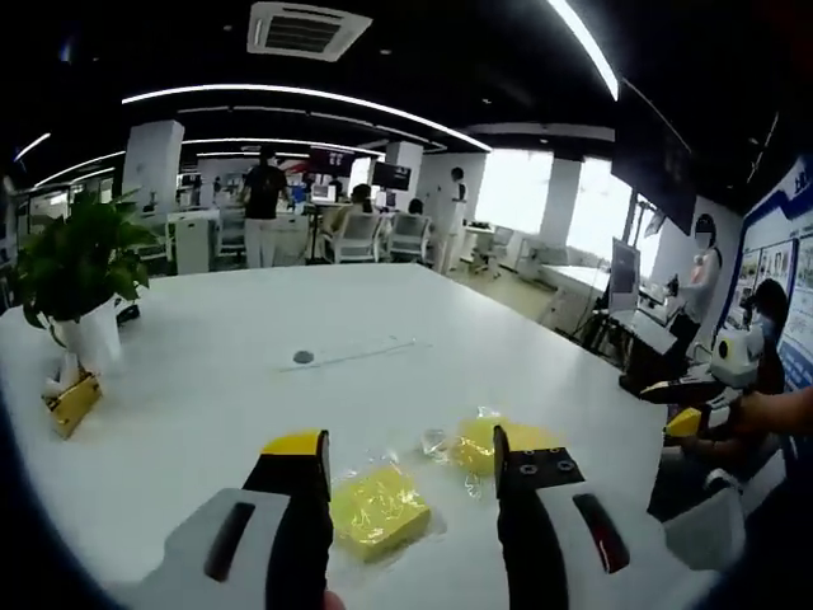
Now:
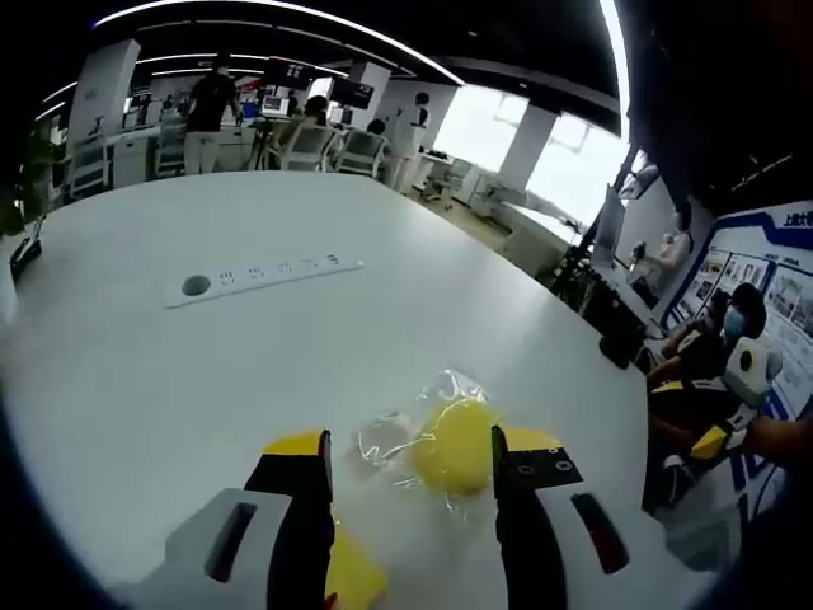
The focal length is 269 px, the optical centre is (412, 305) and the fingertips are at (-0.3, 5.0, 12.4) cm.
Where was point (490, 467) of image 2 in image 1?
[493, 467]
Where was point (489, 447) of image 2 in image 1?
[493, 449]
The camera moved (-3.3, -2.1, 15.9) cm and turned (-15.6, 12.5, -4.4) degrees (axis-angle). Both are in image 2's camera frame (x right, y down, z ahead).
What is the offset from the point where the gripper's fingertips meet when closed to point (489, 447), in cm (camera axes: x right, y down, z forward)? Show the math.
In image 1: (493, 449)
Lens distortion: too large to triangulate
Depth ≈ 18.6 cm
Right of the camera ≈ 6.2 cm
Down from the camera ≈ 11.3 cm
From the fingertips = (right, down, depth) − fingertips = (6.2, 11.3, 18.6) − (-0.3, 5.0, 12.4) = (6.5, 6.3, 6.2) cm
Would closing now pinch that exact spot? no
